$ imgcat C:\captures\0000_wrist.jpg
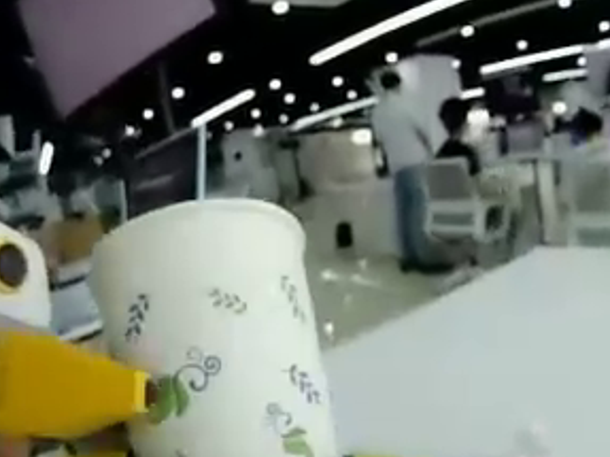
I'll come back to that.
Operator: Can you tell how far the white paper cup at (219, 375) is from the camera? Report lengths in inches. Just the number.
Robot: 3.7
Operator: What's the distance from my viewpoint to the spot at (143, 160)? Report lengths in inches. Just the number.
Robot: 33.6
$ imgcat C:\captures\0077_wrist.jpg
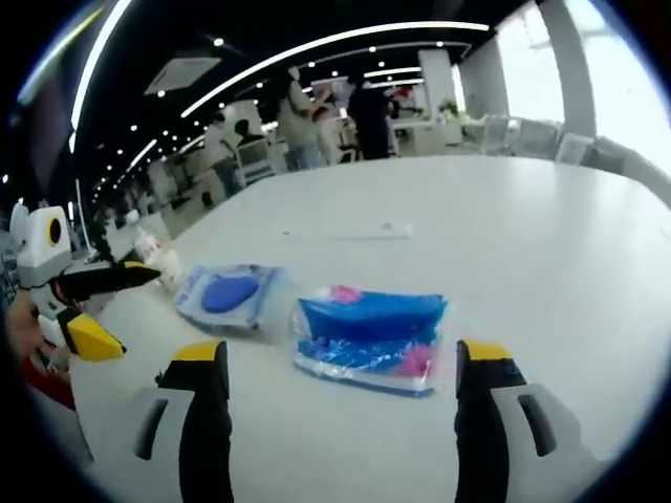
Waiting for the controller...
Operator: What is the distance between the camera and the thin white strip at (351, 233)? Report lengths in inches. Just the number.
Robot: 14.8
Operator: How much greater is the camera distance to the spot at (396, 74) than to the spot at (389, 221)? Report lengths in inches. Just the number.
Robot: 150.6
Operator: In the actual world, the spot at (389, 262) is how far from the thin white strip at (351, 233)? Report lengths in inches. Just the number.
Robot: 4.2
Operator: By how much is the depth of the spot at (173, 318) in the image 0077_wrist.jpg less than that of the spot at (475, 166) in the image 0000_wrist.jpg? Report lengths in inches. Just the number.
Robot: 99.0
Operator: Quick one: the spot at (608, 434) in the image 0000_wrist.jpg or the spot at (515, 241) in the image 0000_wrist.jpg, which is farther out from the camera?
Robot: spot at (515, 241) in the image 0000_wrist.jpg
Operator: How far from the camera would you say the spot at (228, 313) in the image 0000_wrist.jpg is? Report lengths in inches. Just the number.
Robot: 3.9
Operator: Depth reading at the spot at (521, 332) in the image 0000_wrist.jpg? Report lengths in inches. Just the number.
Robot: 24.1
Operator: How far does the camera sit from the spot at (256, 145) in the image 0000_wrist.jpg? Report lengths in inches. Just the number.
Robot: 203.3
